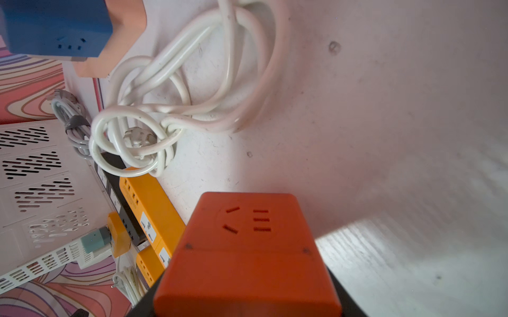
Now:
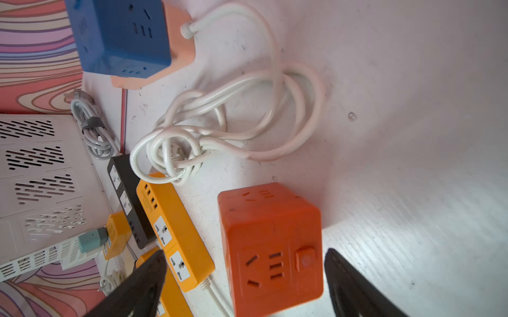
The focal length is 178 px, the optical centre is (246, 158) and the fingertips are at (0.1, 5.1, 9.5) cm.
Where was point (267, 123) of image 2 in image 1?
[228, 83]
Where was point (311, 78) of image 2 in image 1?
[269, 3]
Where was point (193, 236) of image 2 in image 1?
[181, 229]
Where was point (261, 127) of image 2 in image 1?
[223, 90]
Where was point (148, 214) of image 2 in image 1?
[133, 210]
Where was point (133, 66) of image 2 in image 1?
[66, 37]
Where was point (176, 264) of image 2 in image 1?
[165, 260]
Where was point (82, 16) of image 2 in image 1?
out of view
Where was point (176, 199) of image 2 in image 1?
[160, 192]
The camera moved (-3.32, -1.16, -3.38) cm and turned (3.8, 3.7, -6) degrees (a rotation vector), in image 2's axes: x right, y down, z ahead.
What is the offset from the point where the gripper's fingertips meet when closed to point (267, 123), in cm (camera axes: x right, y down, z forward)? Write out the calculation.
Same point in image 1: (228, 83)
Lens distortion: small
With the camera's turn undone = (228, 83) rotated by (-3.8, -3.7, 6) degrees = (224, 94)
Shift in x = 224 − 267 = -43 px
Pixels from centre = 224 − 246 = -22 px
Depth = (focal length × move right − pixels from centre × move ahead) ÷ shift = (178 × (-3.32) − (-22) × (-3.38)) ÷ (-43) = (-590.96 − 74.36) ÷ (-43) = -665.32 ÷ (-43) = 15.5 cm
Right of the camera ≈ 1.8 cm
Down from the camera ≈ -2.8 cm
From the fingertips = (right, down, depth) − fingertips = (1.8, -2.8, 15.5) − (0.1, 5.1, 9.5) = (1.7, -7.9, 6.0) cm
Between the fingers? no
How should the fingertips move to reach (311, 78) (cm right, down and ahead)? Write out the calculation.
Same point in image 1: (269, 3)
Lens distortion: small
With the camera's turn undone = (269, 3) rotated by (-3.8, -3.7, 6) degrees = (271, 26)
Shift in y = 26 − 78 = -52 px
Pixels from centre = 26 − 158 = -132 px
Depth = (focal length × move down − pixels from centre × move ahead) ÷ shift = (178 × (-1.16) − (-132) × (-3.38)) ÷ (-52) = (-206.48 − 446.16) ÷ (-52) = -652.64 ÷ (-52) = 12.6 cm
Right of the camera ≈ 4.5 cm
Down from the camera ≈ -5.2 cm
From the fingertips = (right, down, depth) − fingertips = (4.5, -5.2, 12.6) − (0.1, 5.1, 9.5) = (4.4, -10.3, 3.1) cm
Between the fingers? no
